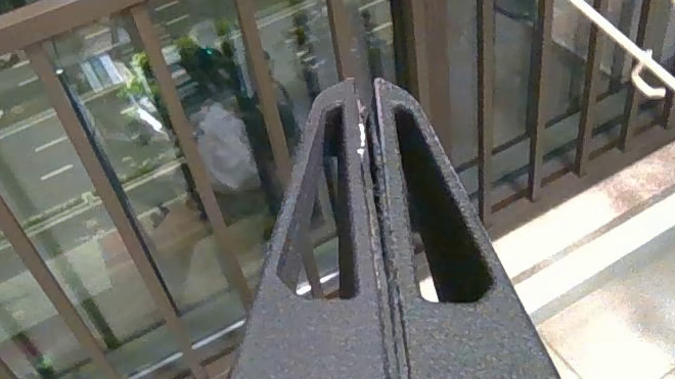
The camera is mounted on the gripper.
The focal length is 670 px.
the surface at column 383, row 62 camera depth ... 1052 millimetres
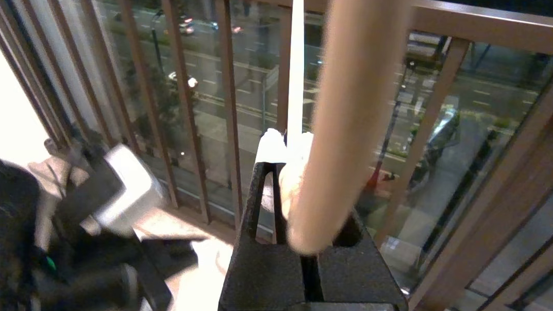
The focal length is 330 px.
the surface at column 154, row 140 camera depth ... 1010 millimetres
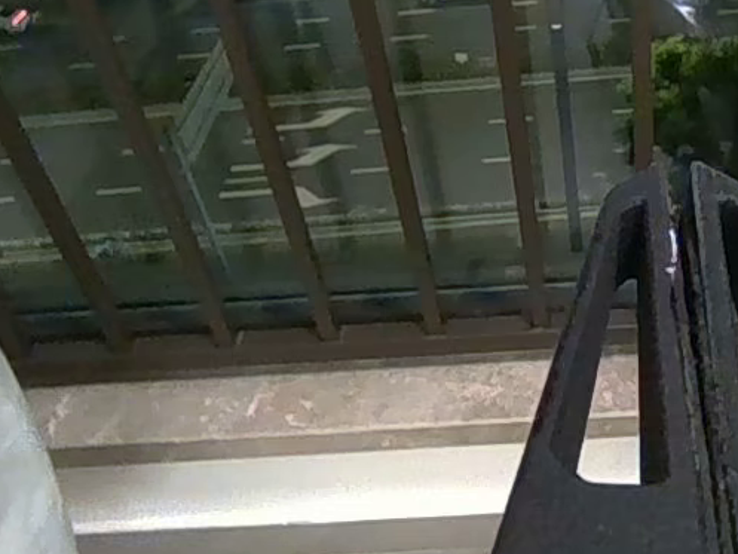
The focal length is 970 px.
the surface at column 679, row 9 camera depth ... 900 millimetres
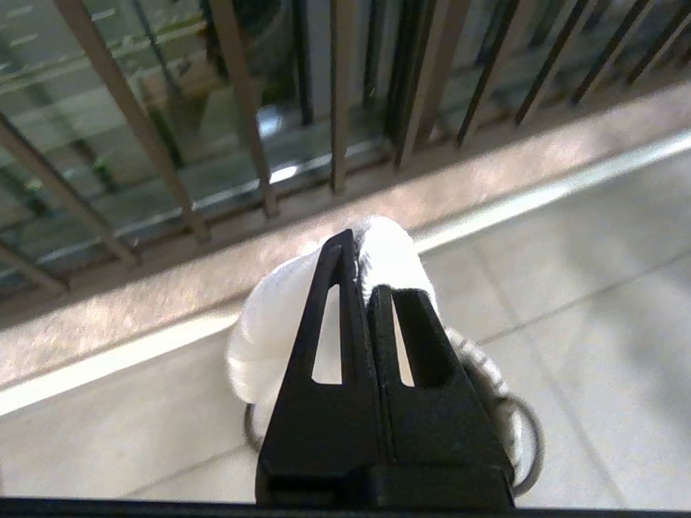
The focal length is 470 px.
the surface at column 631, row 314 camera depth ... 1081 millimetres
